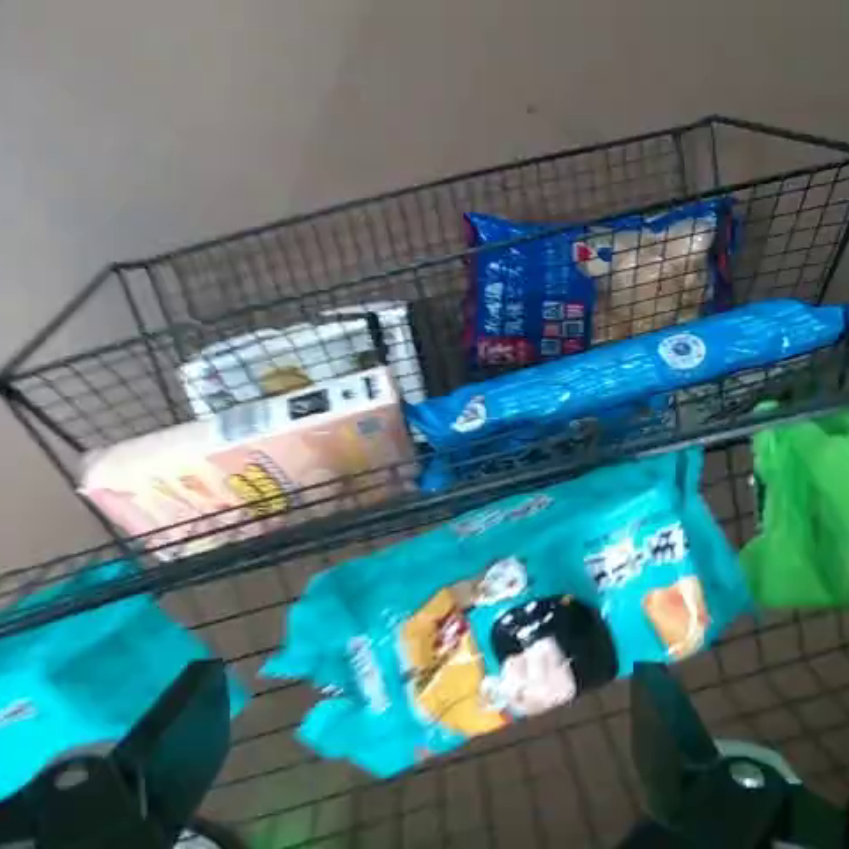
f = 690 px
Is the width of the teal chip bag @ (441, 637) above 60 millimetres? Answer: Nope.
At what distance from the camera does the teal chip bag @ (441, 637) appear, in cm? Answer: 15.4 centimetres.
